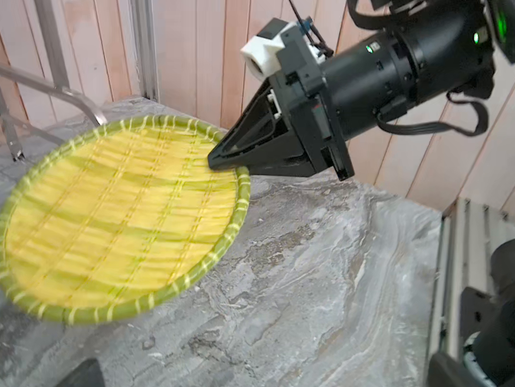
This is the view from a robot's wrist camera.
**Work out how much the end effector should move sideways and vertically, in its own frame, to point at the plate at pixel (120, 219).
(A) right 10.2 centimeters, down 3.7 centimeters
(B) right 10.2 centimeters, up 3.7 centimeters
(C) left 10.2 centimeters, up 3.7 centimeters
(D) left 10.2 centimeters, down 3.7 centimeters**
D

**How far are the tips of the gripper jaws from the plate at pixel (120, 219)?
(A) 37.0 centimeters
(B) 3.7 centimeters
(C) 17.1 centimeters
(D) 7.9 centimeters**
C

